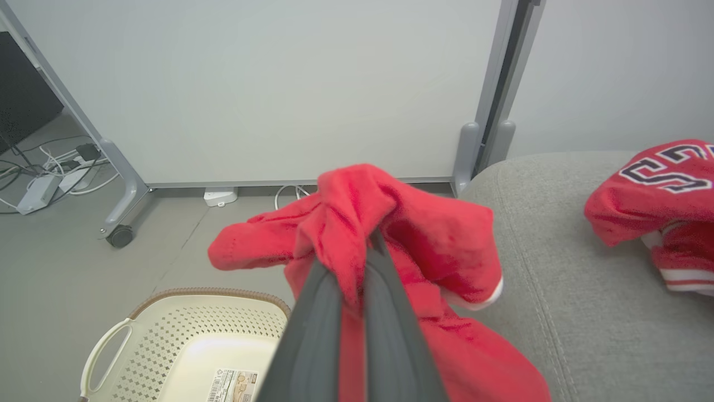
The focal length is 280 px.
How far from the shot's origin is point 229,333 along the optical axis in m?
0.53

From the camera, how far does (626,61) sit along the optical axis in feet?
1.62

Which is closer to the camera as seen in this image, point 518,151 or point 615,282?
point 615,282

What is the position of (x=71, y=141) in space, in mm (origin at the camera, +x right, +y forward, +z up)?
(-1302, 1191, 265)

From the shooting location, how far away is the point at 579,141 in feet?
2.06

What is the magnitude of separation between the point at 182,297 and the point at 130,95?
497 millimetres

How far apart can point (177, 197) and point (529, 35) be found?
1031 mm

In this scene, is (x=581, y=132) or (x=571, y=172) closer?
(x=571, y=172)

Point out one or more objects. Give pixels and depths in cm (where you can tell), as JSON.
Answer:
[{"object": "castor", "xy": [118, 235], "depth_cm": 73.4}, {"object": "basket", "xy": [184, 347], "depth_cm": 52.4}, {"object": "fabric", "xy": [357, 223]}]

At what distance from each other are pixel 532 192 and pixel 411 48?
0.36 metres

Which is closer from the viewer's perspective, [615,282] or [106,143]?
[615,282]

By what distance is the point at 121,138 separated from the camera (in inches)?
28.08

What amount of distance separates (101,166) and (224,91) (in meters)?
0.86

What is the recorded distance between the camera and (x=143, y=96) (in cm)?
62.2

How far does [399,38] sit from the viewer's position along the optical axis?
0.51 m

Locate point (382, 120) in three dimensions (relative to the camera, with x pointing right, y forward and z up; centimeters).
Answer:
(6.5, 63.0, 18.2)

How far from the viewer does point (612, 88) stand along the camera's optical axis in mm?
533

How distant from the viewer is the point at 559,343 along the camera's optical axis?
19.9 cm
